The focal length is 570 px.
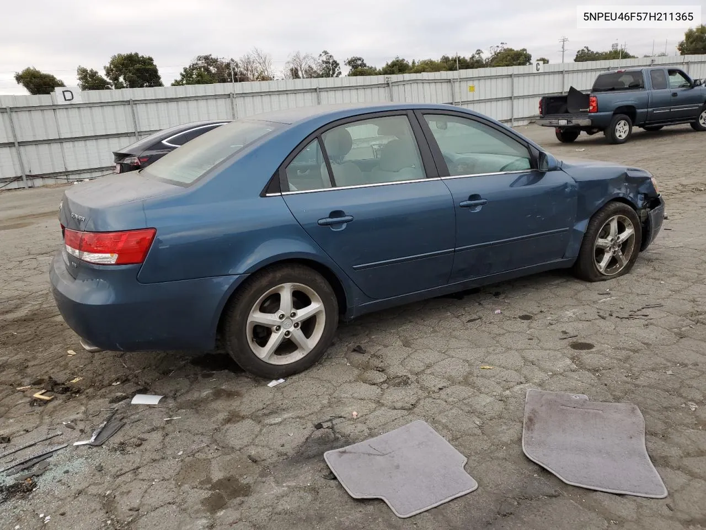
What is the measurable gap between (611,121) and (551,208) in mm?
12162

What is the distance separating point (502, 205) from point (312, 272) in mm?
1524

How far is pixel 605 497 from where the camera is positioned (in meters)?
2.35

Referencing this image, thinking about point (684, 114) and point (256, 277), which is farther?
point (684, 114)

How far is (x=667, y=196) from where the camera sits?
330 inches

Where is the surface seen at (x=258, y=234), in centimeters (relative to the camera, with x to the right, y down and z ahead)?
(-54, -17, 322)

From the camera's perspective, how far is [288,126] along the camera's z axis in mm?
3564

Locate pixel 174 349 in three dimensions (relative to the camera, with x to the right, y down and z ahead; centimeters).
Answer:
(-102, 48, 324)

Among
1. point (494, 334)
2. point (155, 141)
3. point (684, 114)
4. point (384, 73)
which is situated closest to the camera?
point (494, 334)

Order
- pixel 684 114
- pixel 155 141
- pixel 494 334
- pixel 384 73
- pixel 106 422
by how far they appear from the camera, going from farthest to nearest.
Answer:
pixel 384 73 > pixel 684 114 > pixel 155 141 > pixel 494 334 > pixel 106 422

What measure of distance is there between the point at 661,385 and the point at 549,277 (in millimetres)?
1973

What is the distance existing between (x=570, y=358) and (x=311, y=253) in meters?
1.75

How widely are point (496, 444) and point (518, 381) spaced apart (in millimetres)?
659

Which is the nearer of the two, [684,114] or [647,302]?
[647,302]

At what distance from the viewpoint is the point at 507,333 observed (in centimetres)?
399

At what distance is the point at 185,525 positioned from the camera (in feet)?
7.55

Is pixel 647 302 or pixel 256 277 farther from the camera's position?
pixel 647 302

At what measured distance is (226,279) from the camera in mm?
3141

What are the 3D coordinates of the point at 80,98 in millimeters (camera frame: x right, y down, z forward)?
(-7940, -4851, 16516)

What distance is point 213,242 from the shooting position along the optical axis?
3098mm

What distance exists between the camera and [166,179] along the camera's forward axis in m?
3.56

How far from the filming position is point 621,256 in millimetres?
4891

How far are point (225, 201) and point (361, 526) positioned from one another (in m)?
1.85
